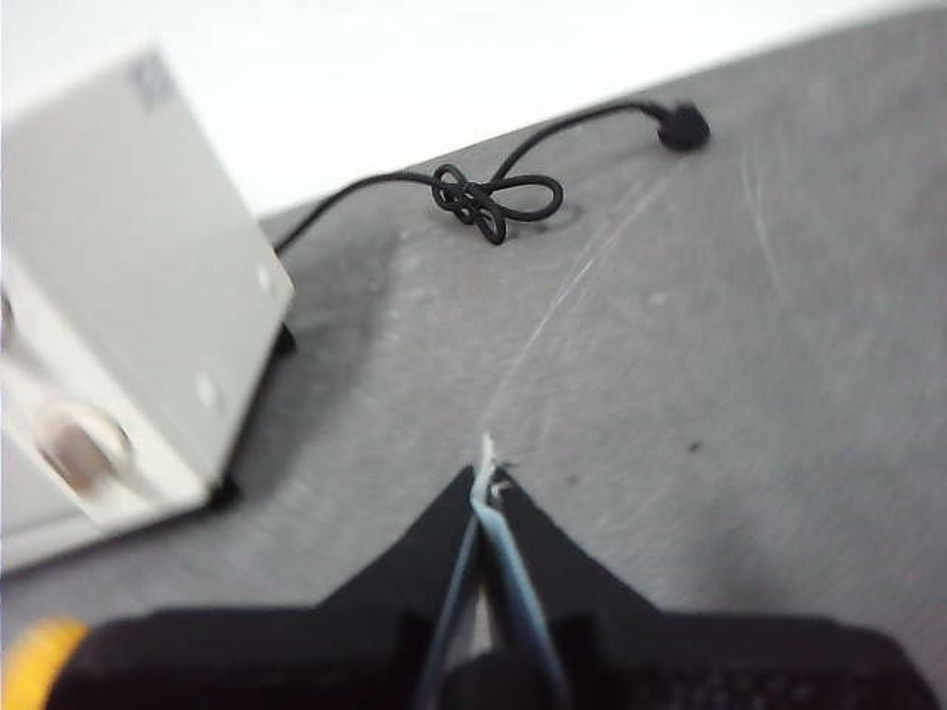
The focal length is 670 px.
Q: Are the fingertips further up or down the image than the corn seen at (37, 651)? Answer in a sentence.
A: In the image, the fingertips appear further up.
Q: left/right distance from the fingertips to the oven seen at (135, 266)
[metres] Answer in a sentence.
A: The TCP must translate sideways to align with the oven seen at (135, 266), by 0.166 metres left.
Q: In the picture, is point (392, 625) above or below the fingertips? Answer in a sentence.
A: Point (392, 625) appears below the fingertips in the picture.
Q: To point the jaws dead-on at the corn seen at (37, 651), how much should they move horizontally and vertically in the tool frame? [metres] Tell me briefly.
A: Go 0.197 metres left and 0.156 metres down.
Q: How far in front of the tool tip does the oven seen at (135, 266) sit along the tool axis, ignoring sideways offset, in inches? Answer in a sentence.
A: The oven seen at (135, 266) lies ahead of the gripper tips, along the gripper axis, by 7.8 inches.
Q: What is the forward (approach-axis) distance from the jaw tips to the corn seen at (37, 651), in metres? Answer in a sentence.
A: In the pointing direction, the distance still to close between the jaws and the corn seen at (37, 651) is 0.110 metres.
